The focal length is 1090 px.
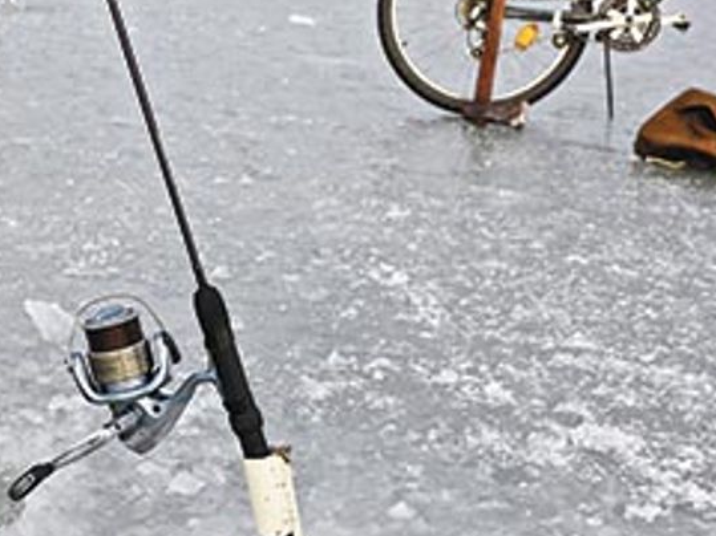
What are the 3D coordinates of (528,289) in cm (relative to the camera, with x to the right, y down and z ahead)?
(43, 5, 299)

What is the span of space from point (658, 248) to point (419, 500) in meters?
1.82

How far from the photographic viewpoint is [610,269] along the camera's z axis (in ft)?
10.6

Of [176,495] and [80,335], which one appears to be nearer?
[176,495]

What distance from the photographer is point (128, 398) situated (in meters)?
1.61

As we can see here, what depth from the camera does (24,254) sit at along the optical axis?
9.73ft

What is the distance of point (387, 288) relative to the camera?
2.91 m

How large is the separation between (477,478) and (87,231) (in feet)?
5.47

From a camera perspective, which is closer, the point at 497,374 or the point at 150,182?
the point at 497,374

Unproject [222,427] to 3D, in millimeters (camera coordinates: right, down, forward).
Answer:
(-258, 303, 2075)

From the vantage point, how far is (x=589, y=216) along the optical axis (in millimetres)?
3791

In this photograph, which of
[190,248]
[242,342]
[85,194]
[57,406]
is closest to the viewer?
[190,248]

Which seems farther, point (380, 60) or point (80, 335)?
point (380, 60)

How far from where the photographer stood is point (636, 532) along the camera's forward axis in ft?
6.12

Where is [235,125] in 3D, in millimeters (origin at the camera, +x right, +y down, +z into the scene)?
(-566, -663, 5040)

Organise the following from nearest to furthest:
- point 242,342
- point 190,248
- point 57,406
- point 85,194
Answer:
point 190,248 → point 57,406 → point 242,342 → point 85,194

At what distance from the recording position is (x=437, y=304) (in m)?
2.83

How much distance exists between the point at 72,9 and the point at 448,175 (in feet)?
27.7

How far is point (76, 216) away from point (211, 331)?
1.94 meters

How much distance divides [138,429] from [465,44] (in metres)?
4.20

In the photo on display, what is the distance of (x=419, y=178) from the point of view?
4.20 metres

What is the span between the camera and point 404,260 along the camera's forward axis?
3.16 metres

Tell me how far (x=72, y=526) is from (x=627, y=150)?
368 centimetres
